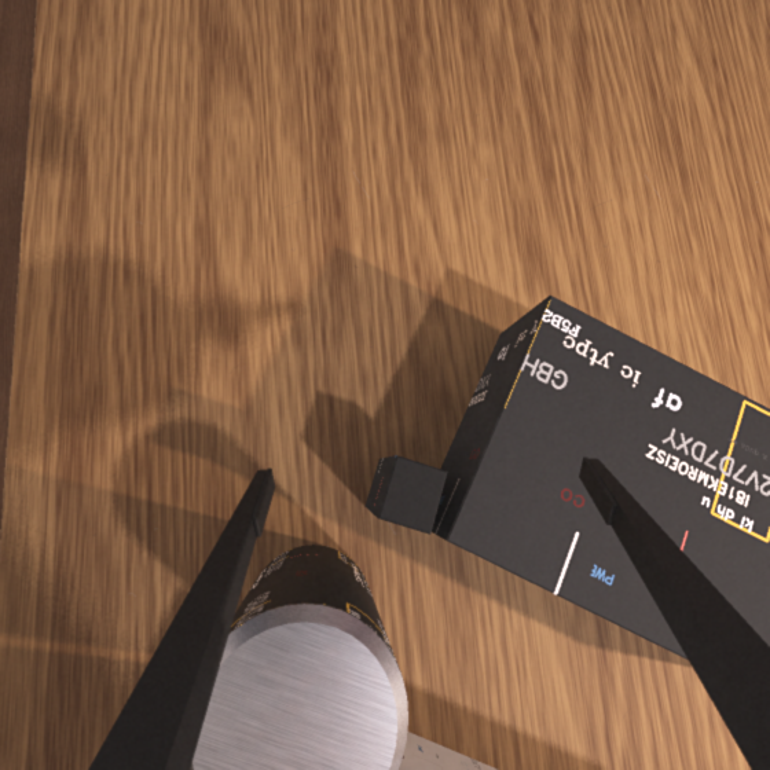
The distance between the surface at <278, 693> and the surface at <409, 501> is 8.8 cm.
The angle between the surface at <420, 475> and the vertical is 90 degrees.
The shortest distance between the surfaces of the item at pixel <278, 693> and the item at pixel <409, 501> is 2.7 cm.
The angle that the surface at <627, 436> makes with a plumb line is 90 degrees.
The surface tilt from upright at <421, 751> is 0 degrees.
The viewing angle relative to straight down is 13 degrees.
